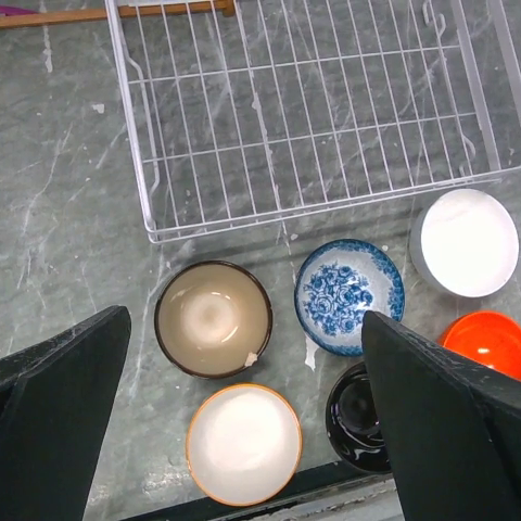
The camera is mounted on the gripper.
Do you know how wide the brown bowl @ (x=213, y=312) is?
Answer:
About 4.4 inches.
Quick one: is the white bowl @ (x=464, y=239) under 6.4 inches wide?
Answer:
Yes.
